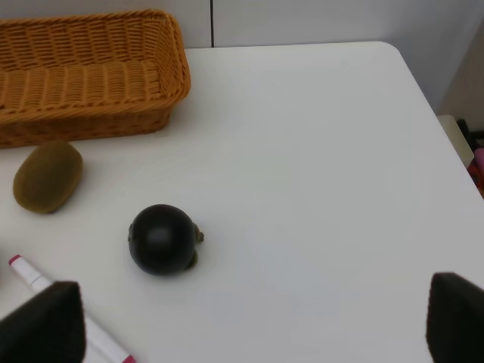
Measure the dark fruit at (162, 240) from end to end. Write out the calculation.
Physical span ~ 7.0 cm
Edge pixels: (128, 240), (202, 240)
Span in pixels = 202 - 128 = 74 px
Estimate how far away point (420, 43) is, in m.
0.701
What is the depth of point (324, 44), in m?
0.684
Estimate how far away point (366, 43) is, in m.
0.690
